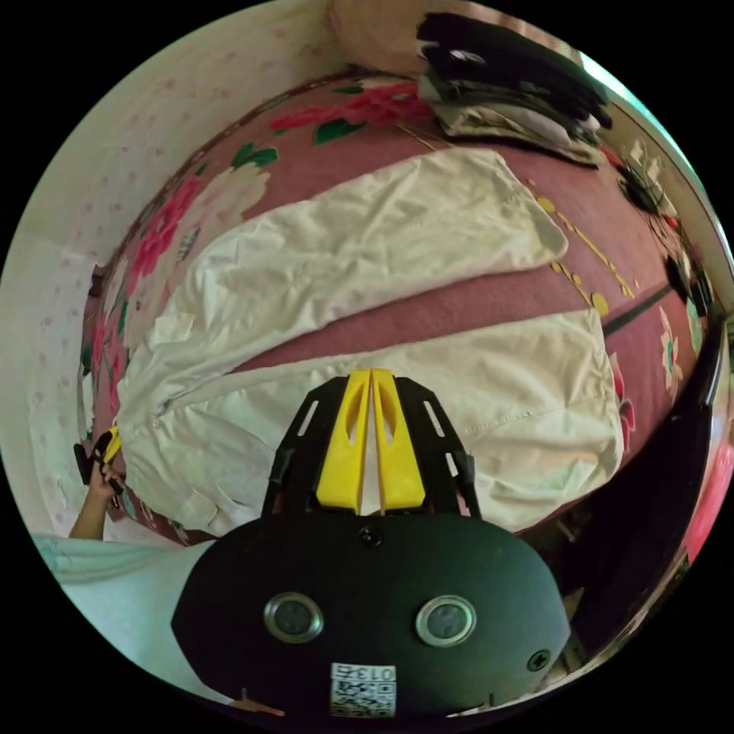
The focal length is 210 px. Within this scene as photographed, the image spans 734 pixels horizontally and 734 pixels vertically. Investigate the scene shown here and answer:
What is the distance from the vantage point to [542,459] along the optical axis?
0.196 metres

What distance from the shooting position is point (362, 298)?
241mm

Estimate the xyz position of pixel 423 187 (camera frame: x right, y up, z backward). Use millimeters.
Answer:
(87, 294, -262)

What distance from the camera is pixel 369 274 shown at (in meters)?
0.237

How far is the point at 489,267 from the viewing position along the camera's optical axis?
8.74 inches

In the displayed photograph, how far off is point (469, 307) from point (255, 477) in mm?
378

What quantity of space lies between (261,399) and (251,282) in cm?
18.9

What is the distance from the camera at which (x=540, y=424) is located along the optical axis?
196 millimetres

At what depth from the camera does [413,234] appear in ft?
0.799

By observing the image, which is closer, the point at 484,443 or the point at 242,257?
the point at 484,443

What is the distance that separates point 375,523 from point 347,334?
0.239 metres

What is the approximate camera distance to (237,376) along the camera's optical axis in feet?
0.960

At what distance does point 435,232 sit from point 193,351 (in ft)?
1.454

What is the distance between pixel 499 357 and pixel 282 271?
0.314 meters

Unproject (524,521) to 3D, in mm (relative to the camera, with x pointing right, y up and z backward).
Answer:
(196, -190, -186)

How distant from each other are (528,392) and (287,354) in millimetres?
310

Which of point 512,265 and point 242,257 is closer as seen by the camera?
point 512,265

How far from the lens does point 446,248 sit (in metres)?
0.230

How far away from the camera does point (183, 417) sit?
0.308m

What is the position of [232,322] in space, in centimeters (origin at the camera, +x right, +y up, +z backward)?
(-22.3, 8.0, -30.3)
